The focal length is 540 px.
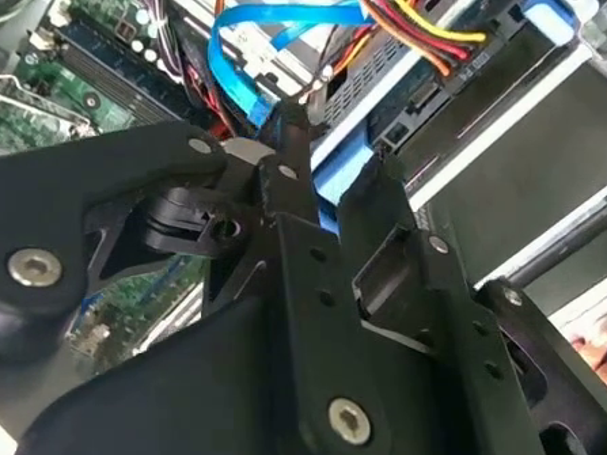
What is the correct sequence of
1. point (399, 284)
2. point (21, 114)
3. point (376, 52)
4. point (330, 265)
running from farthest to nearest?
point (21, 114) → point (376, 52) → point (399, 284) → point (330, 265)

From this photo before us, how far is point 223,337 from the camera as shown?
75 mm

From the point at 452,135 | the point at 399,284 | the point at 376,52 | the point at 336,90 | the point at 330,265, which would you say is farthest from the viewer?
the point at 336,90

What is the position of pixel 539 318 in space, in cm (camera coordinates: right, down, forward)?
(5.0, 1.9, 11.6)

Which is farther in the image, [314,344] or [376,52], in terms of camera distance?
[376,52]

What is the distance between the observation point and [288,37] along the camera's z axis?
271 mm

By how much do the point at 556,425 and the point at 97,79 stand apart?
301 millimetres

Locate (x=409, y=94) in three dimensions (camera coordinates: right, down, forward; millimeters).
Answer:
(38, -48, 191)

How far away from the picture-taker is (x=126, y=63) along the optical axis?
308mm

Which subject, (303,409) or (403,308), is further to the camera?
(403,308)

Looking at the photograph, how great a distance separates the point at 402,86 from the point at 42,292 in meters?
0.161

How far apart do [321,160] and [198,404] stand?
0.151 metres

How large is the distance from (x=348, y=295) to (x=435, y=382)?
0.020 metres

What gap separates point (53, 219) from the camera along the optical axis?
0.074 m

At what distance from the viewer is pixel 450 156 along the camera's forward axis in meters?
0.197

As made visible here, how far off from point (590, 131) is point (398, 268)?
167 mm

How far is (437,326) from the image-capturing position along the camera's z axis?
0.094 m

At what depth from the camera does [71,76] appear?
331 millimetres

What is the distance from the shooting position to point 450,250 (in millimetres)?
119

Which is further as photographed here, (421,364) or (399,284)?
(399,284)

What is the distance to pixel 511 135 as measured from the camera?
0.971ft

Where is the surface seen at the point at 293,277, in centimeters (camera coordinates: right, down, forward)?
(-0.1, 0.7, 8.2)

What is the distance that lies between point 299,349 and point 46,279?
3.2cm
